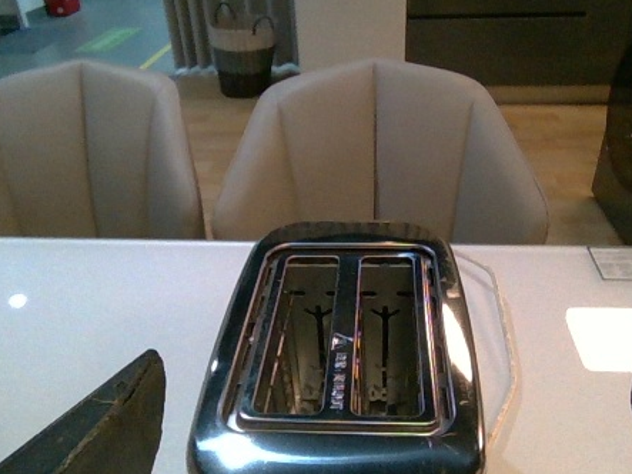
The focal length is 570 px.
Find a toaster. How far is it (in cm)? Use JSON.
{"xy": [337, 450], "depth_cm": 27.3}
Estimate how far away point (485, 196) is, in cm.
86.6
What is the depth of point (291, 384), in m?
0.396
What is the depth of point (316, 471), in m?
0.264
